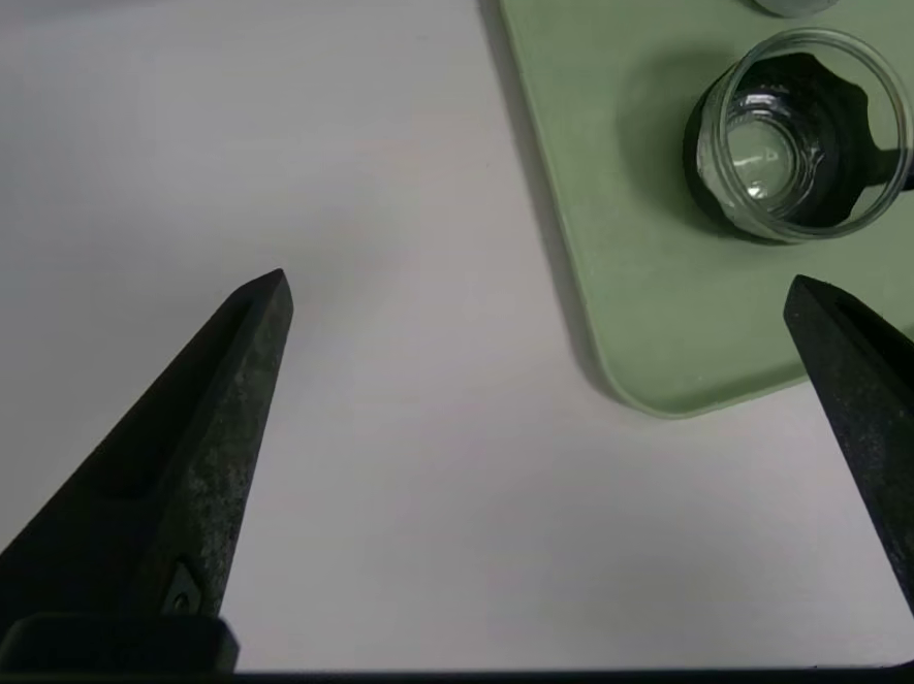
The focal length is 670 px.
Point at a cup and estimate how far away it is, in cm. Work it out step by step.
Position in the image: (800, 156)
Edge pixels: (693, 194), (904, 89)
Span in the image = √((904 - 693)² + (194 - 89)²) = 236 px
Actual span ≈ 9.2 cm
Depth = focal length · actual span / span in the image = 670 · 9.2 / 236 = 26.1 cm
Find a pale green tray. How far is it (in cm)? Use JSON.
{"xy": [631, 14], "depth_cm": 28.2}
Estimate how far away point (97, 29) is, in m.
0.27
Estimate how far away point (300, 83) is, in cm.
27.2
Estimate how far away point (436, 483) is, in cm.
27.8
